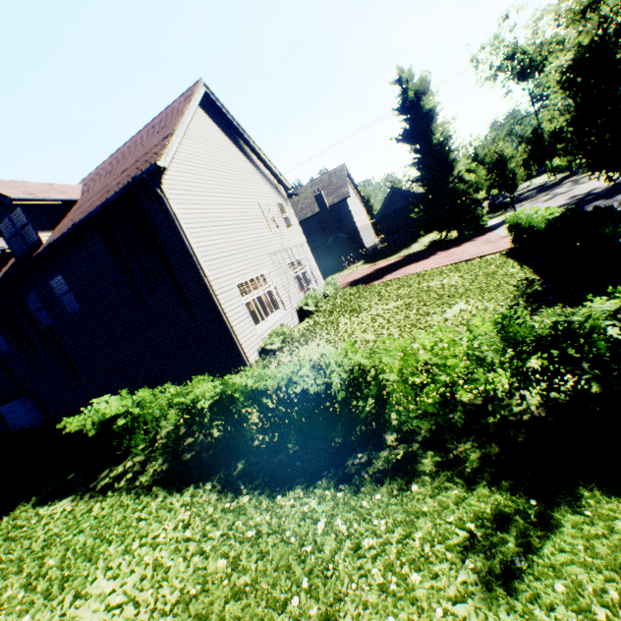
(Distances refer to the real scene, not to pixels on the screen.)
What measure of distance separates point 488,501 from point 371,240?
39.8m

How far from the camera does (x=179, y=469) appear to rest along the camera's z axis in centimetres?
658

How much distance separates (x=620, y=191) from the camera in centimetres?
1881

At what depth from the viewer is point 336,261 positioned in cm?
3442

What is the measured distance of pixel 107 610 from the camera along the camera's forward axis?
156 inches

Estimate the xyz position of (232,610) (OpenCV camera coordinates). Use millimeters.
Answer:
(-844, 3251, 3414)

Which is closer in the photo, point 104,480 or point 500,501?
point 500,501

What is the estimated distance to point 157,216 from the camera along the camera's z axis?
10188 millimetres

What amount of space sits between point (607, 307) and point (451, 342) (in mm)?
2116

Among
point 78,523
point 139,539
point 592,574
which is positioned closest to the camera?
point 592,574

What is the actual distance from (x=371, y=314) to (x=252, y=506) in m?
8.80

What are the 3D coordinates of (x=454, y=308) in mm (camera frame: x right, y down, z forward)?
(4789, -91, 10427)

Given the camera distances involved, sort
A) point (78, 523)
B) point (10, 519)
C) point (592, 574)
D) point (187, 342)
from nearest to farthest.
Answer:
1. point (592, 574)
2. point (78, 523)
3. point (10, 519)
4. point (187, 342)

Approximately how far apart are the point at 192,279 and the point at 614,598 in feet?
35.3

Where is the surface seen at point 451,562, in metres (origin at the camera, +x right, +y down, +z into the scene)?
(1.43, 2.55, 3.18)

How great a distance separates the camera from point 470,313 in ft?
31.0

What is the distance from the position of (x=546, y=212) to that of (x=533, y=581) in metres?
13.8

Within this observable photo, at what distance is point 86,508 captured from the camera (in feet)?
21.3

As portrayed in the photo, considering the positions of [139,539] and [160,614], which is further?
[139,539]

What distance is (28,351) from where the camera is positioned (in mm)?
14575

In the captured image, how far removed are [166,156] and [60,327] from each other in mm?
8949

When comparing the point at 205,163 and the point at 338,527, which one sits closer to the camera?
the point at 338,527

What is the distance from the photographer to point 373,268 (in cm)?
2679
